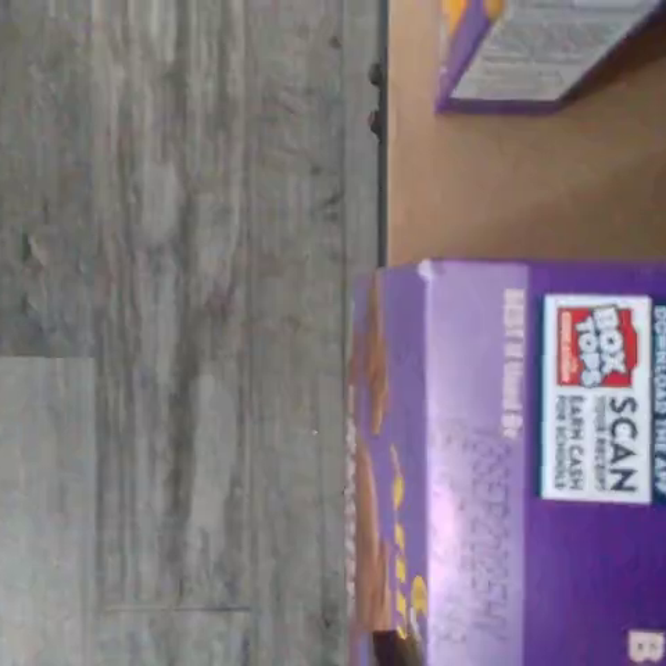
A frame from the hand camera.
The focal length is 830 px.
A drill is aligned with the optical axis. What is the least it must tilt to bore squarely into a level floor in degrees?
1°

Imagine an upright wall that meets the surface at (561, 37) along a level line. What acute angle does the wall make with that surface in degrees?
1°

